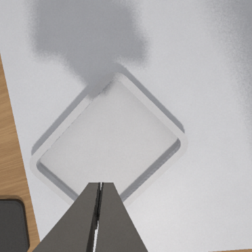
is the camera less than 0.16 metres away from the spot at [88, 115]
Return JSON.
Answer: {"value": false}
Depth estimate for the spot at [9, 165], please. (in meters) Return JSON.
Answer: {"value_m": 0.240}
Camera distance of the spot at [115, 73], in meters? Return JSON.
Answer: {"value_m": 0.204}
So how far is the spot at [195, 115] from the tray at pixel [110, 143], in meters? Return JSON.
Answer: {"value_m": 0.104}
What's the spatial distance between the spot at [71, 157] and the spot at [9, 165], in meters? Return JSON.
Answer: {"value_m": 0.080}
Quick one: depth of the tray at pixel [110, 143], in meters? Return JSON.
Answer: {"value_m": 0.228}
